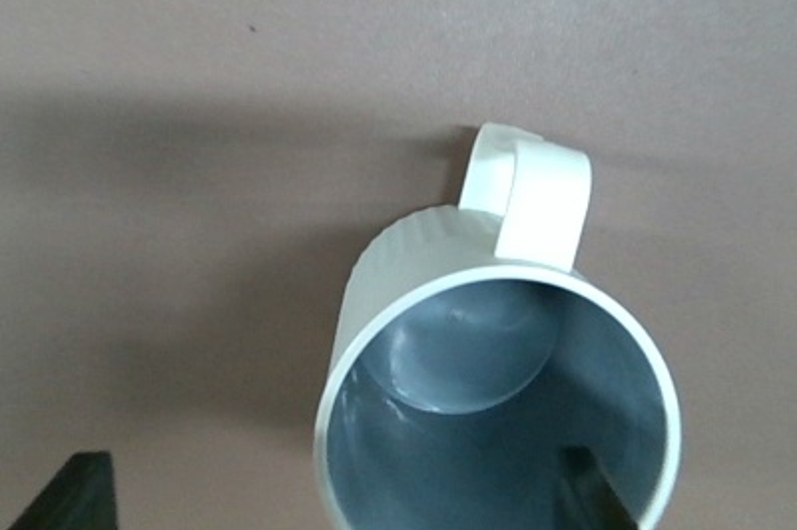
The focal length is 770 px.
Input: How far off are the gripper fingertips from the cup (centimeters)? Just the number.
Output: 10.0
